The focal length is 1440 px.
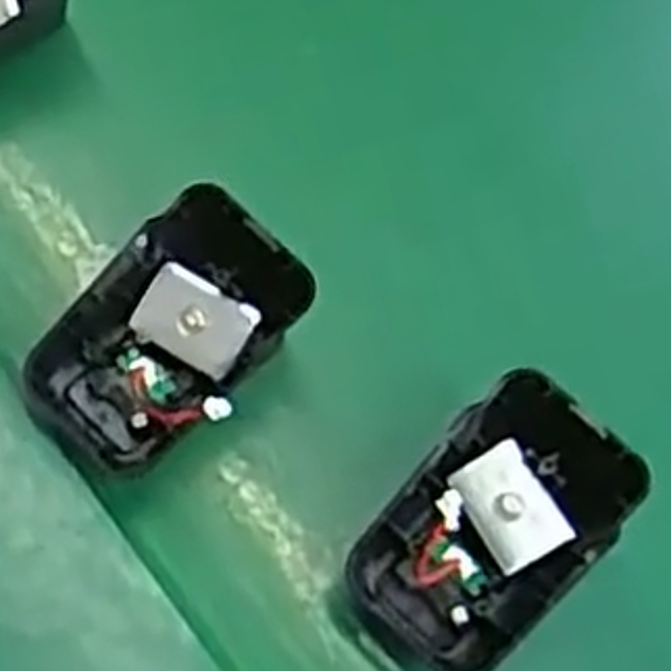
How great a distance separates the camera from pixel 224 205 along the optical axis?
14.01 inches

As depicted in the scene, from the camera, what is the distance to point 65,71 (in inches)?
16.25

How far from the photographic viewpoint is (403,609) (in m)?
0.36

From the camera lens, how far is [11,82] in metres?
0.41

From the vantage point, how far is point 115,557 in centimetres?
35.3

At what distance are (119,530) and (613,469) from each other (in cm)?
12.1

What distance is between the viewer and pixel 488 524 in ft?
1.18

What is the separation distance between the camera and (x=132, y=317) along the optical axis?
36.8 centimetres

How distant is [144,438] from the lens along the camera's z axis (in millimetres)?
364

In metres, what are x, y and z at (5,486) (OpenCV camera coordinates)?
(-0.082, 0.037, 0.354)

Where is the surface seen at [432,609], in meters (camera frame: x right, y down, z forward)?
(0.023, 0.067, 0.361)

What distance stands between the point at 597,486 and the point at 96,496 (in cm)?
12.2

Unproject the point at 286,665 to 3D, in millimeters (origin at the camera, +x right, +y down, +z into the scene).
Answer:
(-12, 81, 362)

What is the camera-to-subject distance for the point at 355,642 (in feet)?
1.20
